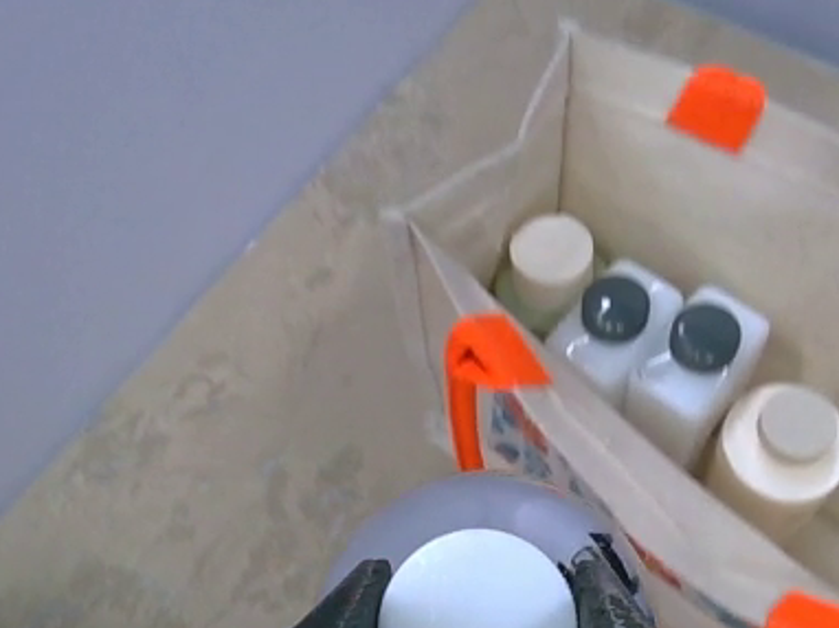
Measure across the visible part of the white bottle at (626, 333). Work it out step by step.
Physical size ≈ 4.7 cm
Edge pixels: (581, 300), (654, 353)
Size in pixels = √((654 - 581)² + (353 - 300)²) = 90 px
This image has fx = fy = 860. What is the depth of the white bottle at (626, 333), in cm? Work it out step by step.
Distance from the camera = focal length × physical size / size in pixels = 860 × 4.7 / 90 = 44.9 cm
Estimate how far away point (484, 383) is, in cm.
36.3
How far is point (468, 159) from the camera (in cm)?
71.0
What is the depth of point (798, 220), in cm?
43.3
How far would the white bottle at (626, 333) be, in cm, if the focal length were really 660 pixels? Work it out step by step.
Distance from the camera = focal length × physical size / size in pixels = 660 × 4.7 / 90 = 34.5 cm
